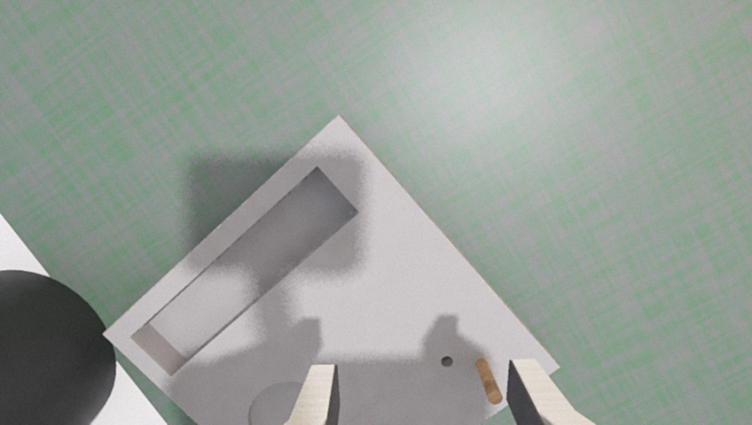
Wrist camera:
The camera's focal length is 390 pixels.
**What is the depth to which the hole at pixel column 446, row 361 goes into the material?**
about 0.2 inches

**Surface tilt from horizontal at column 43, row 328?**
about 85°

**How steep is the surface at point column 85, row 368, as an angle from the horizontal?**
about 84°

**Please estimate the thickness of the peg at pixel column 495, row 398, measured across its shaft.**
about 0.2 inches

